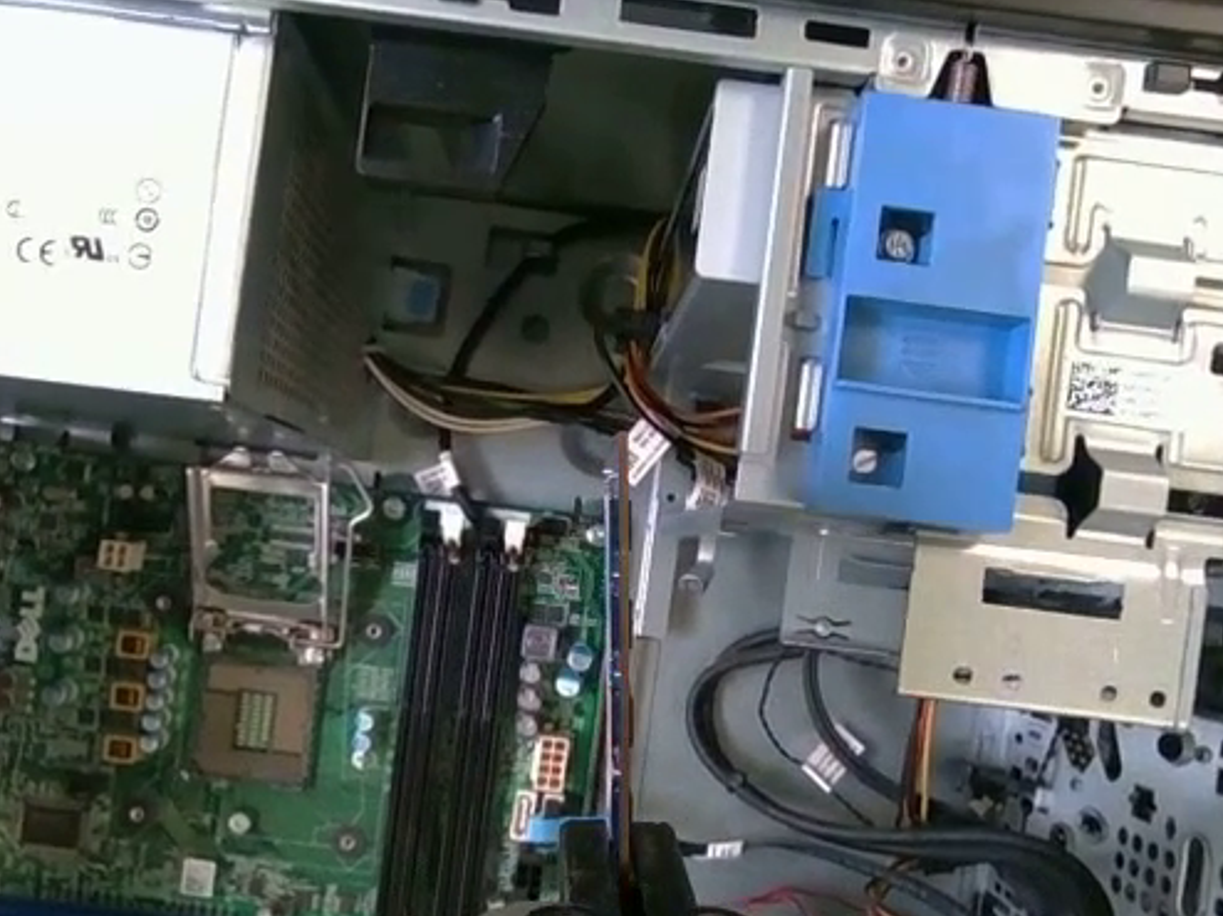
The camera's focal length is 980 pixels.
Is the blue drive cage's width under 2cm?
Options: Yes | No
No
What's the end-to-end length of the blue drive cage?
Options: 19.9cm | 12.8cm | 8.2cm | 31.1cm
8.2cm
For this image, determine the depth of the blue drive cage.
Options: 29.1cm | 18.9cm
18.9cm
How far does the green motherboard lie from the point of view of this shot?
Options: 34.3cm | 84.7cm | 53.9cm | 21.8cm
34.3cm
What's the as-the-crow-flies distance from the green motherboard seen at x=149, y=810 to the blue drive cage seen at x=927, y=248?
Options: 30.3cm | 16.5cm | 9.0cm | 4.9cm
30.3cm
